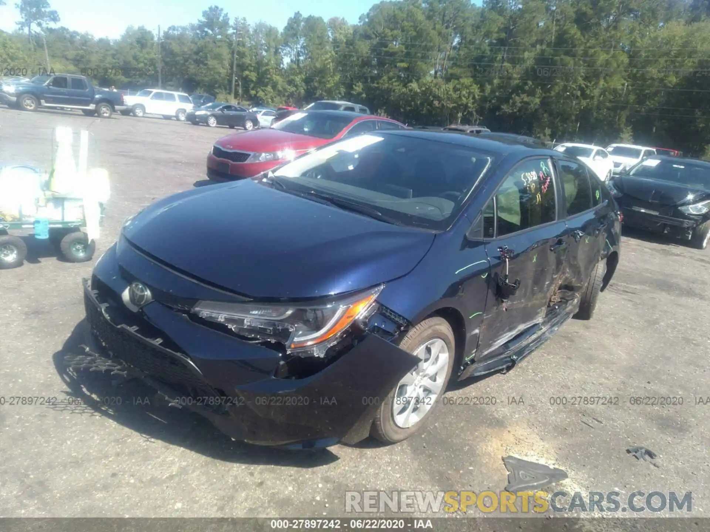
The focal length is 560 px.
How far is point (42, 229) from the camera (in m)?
4.891
